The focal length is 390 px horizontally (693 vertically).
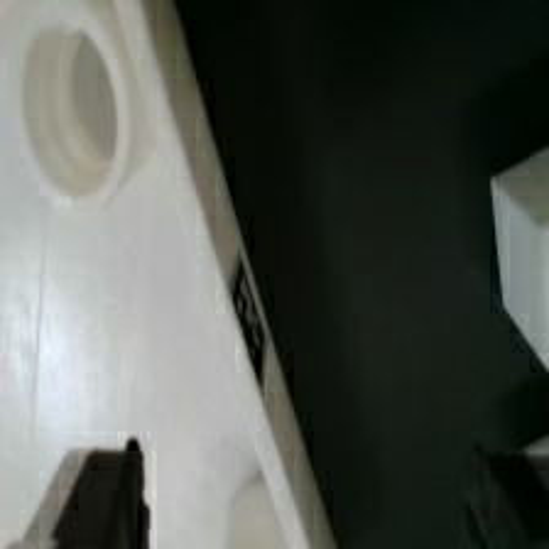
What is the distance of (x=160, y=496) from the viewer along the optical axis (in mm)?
165

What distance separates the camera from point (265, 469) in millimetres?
123

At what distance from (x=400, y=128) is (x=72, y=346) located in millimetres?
130

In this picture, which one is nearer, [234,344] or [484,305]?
[234,344]

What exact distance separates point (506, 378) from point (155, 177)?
0.457 feet

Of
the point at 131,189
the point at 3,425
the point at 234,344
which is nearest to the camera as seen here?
the point at 234,344

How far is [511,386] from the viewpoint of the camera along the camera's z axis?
152 mm

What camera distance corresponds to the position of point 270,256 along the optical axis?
0.142 metres

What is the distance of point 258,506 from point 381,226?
0.265 feet

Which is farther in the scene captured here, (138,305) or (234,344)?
(138,305)

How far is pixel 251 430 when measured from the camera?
12.0 centimetres

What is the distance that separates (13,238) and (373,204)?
13.0 centimetres

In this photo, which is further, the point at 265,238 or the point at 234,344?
the point at 265,238

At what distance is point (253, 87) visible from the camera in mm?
130

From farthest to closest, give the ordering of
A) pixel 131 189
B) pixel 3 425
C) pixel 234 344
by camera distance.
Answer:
pixel 3 425
pixel 131 189
pixel 234 344

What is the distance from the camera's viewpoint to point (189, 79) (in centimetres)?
12.3

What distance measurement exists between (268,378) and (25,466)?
108mm

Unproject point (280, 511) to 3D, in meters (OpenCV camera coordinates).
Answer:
(0.001, 0.044, 0.127)

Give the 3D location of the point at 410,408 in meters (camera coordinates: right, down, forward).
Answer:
(0.053, 0.031, 0.155)

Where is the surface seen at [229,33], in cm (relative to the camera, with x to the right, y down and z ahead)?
(-1.6, -4.3, 12.6)

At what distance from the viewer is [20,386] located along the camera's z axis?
0.153 m

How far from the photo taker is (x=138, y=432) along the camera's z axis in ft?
0.518

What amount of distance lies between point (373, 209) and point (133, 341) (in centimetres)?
9.4
